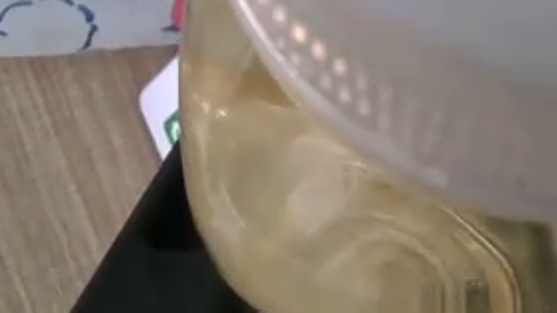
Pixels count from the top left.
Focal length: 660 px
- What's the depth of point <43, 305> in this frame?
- About 0.225 m.
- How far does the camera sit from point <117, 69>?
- About 0.254 m.
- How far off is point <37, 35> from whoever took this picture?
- About 0.209 m.
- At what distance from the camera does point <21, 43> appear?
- About 0.210 m.
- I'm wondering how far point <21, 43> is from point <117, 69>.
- About 0.047 m.
